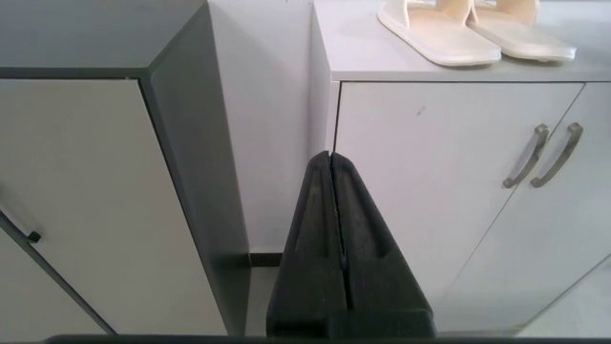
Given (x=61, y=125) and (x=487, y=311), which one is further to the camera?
(x=487, y=311)

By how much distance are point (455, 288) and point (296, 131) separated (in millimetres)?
407

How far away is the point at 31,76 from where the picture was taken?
277 millimetres

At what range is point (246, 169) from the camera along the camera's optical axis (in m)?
0.678

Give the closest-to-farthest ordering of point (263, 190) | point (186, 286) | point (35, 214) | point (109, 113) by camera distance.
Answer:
point (109, 113)
point (35, 214)
point (186, 286)
point (263, 190)

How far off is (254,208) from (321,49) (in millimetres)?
496

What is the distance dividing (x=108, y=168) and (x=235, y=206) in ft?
1.171

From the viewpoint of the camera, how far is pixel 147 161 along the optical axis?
0.341m

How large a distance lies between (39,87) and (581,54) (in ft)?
1.677

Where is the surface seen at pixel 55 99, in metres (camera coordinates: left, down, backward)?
(0.232, -0.073, -0.289)

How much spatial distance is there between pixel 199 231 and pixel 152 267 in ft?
0.387

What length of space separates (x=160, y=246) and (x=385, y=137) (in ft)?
1.122

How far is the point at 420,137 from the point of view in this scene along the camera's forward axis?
1.033 ft

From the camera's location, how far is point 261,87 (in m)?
0.549

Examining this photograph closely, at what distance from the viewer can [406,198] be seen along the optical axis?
37.7cm

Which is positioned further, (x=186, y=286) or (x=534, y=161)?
(x=186, y=286)

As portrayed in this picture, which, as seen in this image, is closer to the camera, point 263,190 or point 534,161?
point 534,161

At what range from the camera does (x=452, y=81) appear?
274 millimetres

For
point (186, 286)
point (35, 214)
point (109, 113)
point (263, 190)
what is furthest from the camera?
point (263, 190)

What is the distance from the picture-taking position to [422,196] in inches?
14.83

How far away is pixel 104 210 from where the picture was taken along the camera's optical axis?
1.280 feet

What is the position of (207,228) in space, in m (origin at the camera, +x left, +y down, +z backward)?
(0.145, 0.078, -0.469)

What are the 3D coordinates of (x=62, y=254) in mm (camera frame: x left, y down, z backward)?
(349, 111, -447)
